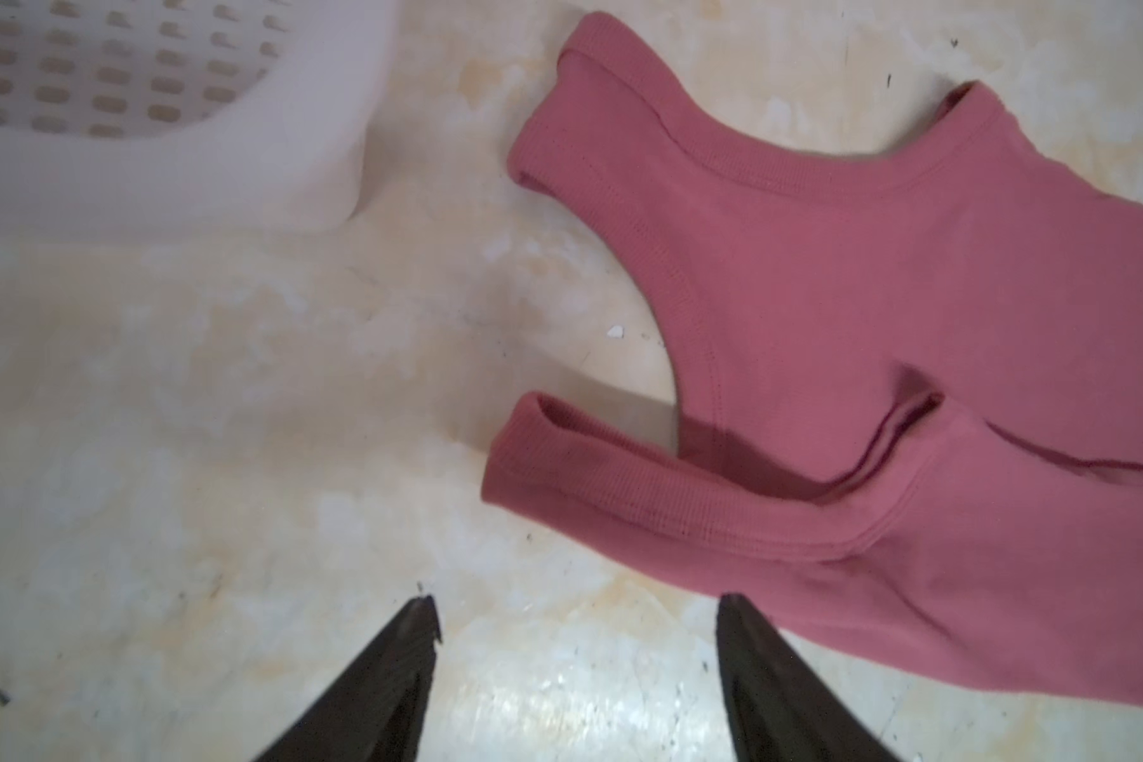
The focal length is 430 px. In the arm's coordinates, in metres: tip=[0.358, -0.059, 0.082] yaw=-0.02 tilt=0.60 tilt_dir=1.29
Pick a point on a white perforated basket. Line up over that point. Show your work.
White perforated basket: pixel (155, 166)
Going straight down, the gripper lands at: (537, 539)
Error right in the picture ≈ -0.063 m
Error up in the picture ≈ 0.074 m
Picture right, in the arm's axes = (cos(yaw), sin(yaw)) = (cos(-0.02), sin(-0.02)) = (1.000, -0.020)
Picture up, in the arm's axes = (-sin(yaw), cos(yaw)) = (0.020, 1.000)
Move = error right × picture right + error up × picture up = -0.063 × (1.000, -0.020) + 0.074 × (0.020, 1.000) = (-0.062, 0.075) m
Goal = tip + move = (0.358, -0.059) + (-0.062, 0.075) = (0.296, 0.016) m
Length of the move = √((-0.062)² + 0.075²) = 0.097 m
Lined up to begin with (within 0.02 m)? 0.097 ≥ 0.02, so no
